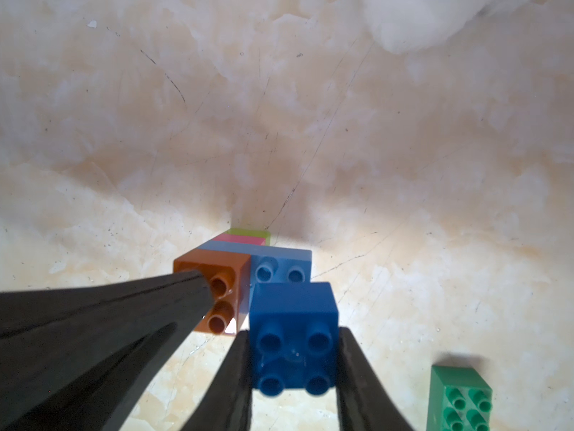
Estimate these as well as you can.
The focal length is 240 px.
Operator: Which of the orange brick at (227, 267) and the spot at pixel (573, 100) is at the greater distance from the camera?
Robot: The spot at pixel (573, 100).
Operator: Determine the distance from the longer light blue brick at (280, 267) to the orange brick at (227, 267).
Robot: 2.8 cm.
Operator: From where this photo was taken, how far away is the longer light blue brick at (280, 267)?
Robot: 12.5 cm.
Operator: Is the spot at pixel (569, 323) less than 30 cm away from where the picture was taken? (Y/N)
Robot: Y.
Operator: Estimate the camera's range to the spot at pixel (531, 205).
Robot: 16.7 cm.
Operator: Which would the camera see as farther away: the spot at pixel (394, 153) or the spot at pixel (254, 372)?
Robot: The spot at pixel (394, 153).
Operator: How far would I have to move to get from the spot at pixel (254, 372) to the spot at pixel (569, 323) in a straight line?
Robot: 23.6 cm.
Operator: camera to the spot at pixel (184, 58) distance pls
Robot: 17.6 cm.
